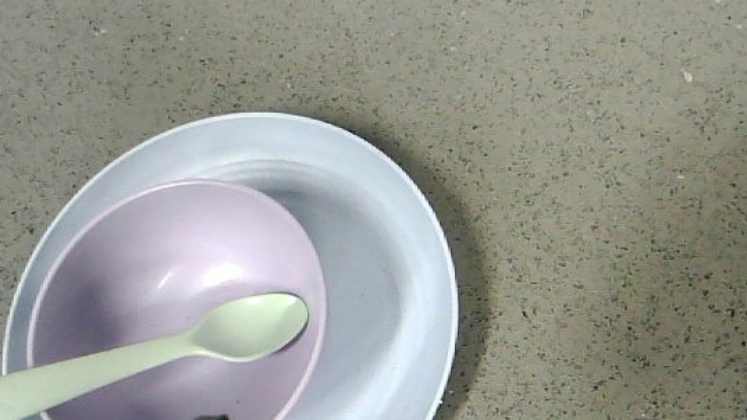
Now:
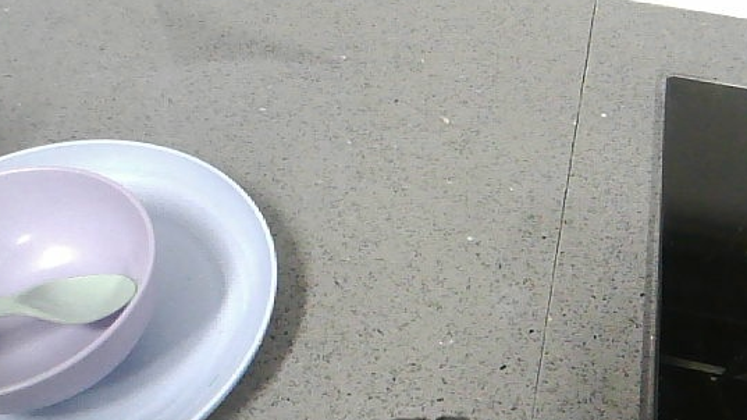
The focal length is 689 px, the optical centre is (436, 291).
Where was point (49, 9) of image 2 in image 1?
out of view
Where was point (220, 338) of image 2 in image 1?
[392, 381]
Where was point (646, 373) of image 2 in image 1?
out of view
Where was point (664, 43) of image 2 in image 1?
out of view
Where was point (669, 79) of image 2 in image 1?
out of view
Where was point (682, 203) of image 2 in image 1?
out of view
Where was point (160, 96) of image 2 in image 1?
[337, 24]
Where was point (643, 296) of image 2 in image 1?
out of view
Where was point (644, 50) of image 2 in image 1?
out of view
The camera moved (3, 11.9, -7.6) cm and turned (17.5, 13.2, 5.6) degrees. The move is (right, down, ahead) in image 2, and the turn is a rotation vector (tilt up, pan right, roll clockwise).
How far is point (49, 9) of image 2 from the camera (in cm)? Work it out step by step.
In image 1: out of view, so can't triangulate
Estimated depth ≈ 56.2 cm
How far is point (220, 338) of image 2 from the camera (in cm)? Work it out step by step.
In image 1: (392, 381)
Lens distortion: small
Without the rotation = (392, 381) rotated by (-17.5, -13.2, -5.6) degrees = (236, 635)
Parallax in y = 635 - 338 = 297 px
Pixels from centre = 635 - 291 = 344 px
Depth = (focal length · move down - pixels from centre · move ahead) / parallax = (689 · 11.9 - 344 · (-7.6)) / 297 = (8199.1 - (-2614.4)) / 297 = 10813.5 / 297 = 36.4 cm
